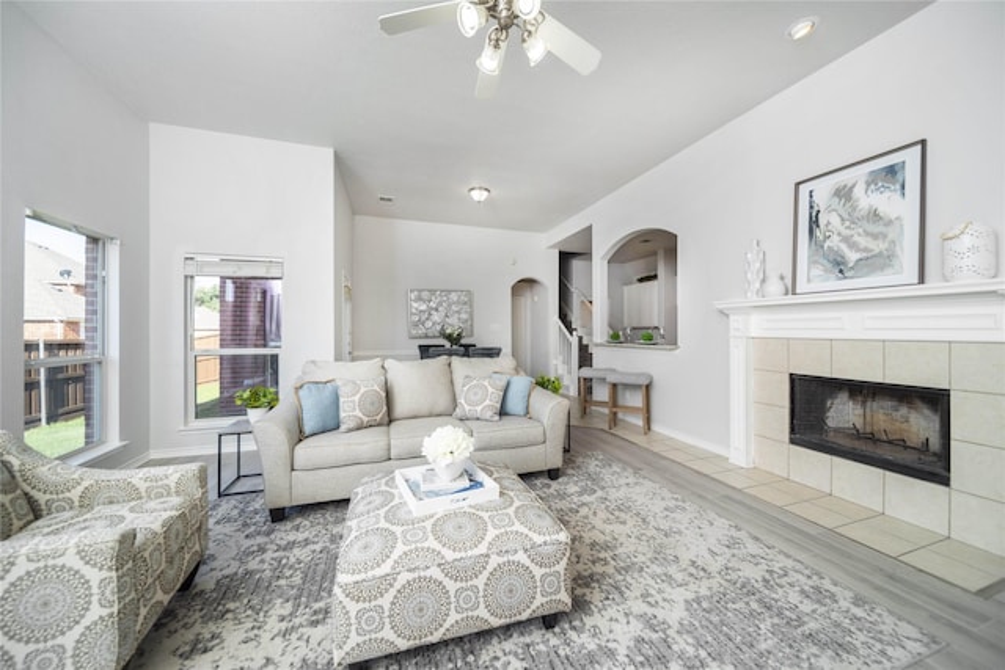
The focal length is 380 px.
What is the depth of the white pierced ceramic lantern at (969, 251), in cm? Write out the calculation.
Edge pixels: (969, 221), (969, 281)
True span ≈ 30.7 cm
Apparent span = 281 − 221 = 60 px
Distance from the camera = focal length × true span ÷ apparent span = 380 × 30.7 ÷ 60 = 194.4 cm
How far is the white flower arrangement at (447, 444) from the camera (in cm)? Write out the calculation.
Edge pixels: (421, 445), (474, 445)
True span ≈ 23.9 cm
Apparent span = 474 − 421 = 53 px
Distance from the camera = focal length × true span ÷ apparent span = 380 × 23.9 ÷ 53 = 171.4 cm
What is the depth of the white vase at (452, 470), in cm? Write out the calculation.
Edge pixels: (432, 467), (467, 462)
True span ≈ 16.0 cm
Apparent span = √((467 − 432)² + (467 − 462)²) = 35 px
Distance from the camera = focal length × true span ÷ apparent span = 380 × 16.0 ÷ 35 = 173.7 cm
